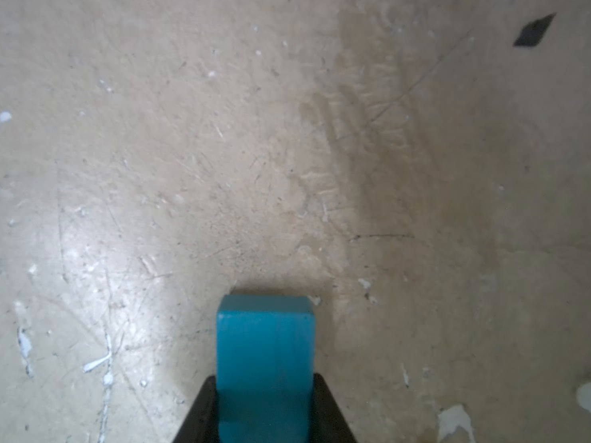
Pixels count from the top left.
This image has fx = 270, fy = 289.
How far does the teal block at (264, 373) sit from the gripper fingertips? approx 0.018 meters
